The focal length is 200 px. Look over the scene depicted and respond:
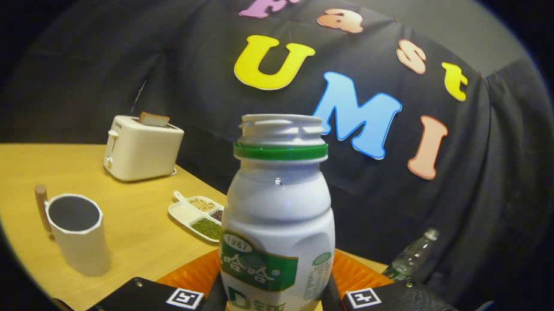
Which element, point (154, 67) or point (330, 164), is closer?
point (330, 164)

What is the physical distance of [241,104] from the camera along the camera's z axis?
823mm

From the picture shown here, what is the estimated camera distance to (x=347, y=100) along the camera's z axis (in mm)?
736

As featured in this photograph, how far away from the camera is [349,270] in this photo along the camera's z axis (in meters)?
0.093

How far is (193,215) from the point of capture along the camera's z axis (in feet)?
1.372

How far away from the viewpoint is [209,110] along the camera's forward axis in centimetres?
85.2

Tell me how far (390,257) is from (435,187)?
0.403 meters

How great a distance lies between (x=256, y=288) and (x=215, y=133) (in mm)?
827

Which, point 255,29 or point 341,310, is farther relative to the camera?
point 255,29

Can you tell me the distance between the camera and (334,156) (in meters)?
0.730

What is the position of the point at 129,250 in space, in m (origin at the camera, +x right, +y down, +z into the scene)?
(-0.253, 0.179, 0.223)

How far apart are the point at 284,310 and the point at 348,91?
0.829 meters

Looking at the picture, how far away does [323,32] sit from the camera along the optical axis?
0.786 metres

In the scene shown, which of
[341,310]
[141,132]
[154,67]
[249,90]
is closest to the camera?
[341,310]

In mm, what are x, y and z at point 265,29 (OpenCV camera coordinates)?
(-62, -789, 848)

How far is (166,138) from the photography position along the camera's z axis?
1.695ft

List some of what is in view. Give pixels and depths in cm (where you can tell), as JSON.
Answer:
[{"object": "worktop", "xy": [129, 233], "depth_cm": 26.6}, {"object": "white faceted cup", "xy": [78, 233]}]

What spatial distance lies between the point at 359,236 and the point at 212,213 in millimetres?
589
